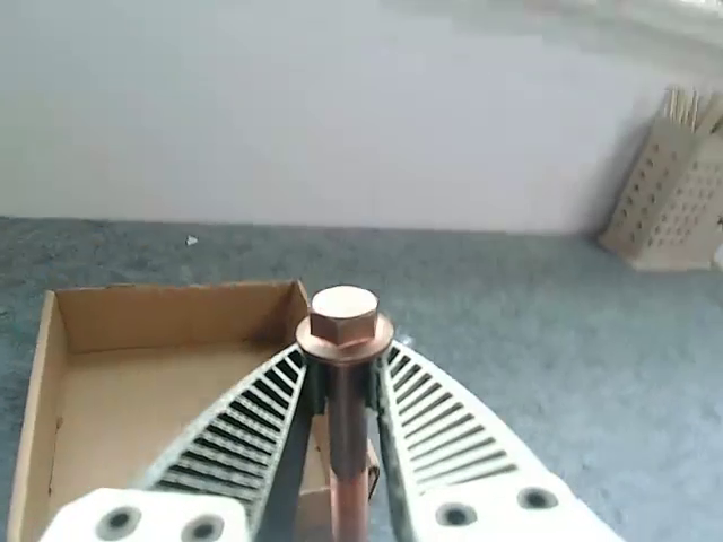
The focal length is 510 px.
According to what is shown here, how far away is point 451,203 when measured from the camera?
0.56 m

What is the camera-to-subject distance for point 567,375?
42.1 centimetres

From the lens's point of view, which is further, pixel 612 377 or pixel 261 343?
pixel 612 377

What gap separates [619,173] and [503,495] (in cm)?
62.7

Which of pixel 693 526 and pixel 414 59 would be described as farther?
pixel 414 59

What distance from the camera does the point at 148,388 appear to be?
31.4 centimetres

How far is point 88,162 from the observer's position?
0.42 m

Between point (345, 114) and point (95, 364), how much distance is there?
288mm

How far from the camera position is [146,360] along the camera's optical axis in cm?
33.1

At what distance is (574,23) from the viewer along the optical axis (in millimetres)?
477

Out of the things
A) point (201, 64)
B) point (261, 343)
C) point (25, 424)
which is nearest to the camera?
point (25, 424)

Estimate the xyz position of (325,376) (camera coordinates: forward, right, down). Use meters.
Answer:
(0.115, -0.008, 0.024)

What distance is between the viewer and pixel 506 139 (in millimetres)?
532

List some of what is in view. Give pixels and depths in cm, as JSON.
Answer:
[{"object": "bolt", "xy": [342, 328], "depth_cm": 11.0}]

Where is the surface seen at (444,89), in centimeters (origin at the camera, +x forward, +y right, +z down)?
(47.7, 7.8, -16.9)

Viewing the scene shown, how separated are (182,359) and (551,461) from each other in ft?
0.84

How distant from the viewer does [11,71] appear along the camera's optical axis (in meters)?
0.36

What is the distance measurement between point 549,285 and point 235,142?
1.122 feet
